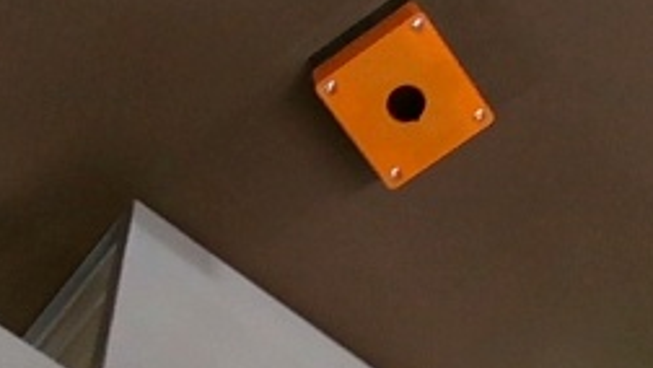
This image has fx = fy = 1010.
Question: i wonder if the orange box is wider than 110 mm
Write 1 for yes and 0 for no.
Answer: 0

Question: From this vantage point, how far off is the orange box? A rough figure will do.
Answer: Approx. 557 mm

